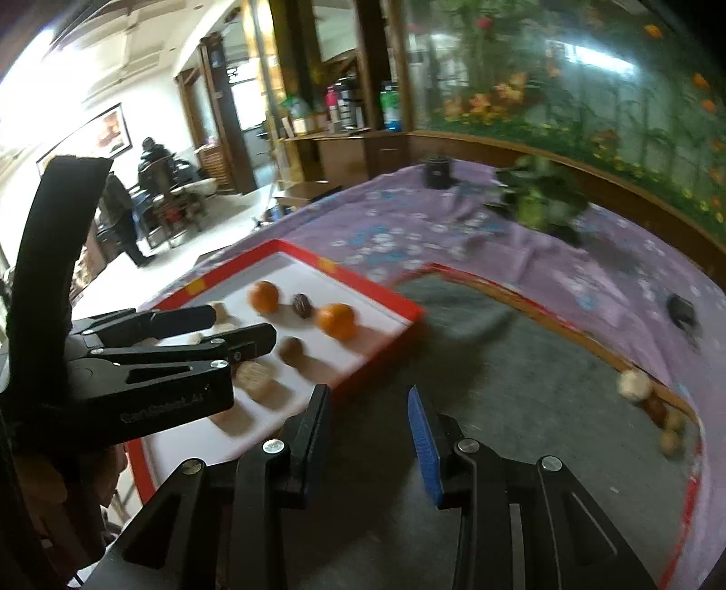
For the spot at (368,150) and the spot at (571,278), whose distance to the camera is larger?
The spot at (368,150)
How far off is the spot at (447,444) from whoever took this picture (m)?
0.077m
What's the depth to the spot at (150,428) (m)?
0.070m
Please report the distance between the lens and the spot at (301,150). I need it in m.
1.848m
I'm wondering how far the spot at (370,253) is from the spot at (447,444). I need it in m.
0.309m
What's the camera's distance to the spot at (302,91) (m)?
1.544m
